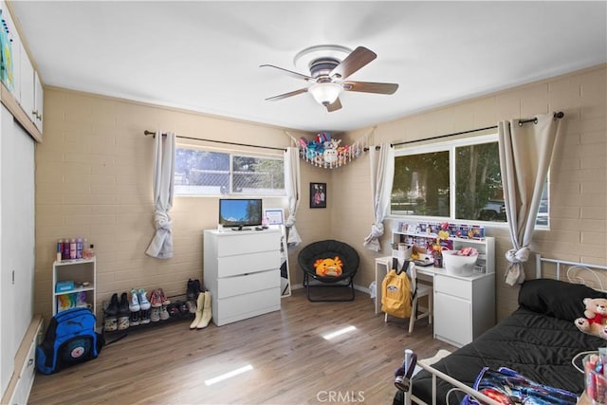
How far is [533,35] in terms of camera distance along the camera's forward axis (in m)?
2.03

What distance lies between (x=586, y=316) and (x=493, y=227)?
3.74 ft

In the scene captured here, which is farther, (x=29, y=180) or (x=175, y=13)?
(x=29, y=180)

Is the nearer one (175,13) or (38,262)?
(175,13)

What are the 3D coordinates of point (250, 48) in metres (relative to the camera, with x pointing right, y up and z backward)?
(-0.39, 1.15, -2.19)

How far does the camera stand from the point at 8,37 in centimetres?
169

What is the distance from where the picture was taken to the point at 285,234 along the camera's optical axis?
4.49 m

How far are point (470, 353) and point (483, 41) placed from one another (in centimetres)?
216

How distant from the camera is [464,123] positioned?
11.1 feet

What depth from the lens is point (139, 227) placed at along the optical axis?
3.41m

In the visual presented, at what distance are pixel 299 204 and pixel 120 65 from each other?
296 centimetres

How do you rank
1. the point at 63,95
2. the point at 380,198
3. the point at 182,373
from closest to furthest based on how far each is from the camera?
the point at 182,373 < the point at 63,95 < the point at 380,198

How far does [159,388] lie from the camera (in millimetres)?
2270

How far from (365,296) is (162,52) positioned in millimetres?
3872

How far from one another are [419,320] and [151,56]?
387cm

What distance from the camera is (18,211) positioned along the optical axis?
219cm

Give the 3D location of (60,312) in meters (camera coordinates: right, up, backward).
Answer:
(-2.21, -1.00, -2.67)

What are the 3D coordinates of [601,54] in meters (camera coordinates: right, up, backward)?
(2.34, 1.16, -2.30)

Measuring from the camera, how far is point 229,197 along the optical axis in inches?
162

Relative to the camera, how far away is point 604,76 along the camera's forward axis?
8.05ft

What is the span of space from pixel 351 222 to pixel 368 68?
2707 mm

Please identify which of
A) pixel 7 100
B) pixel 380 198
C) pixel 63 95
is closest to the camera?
pixel 7 100

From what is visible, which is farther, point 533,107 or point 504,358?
point 533,107
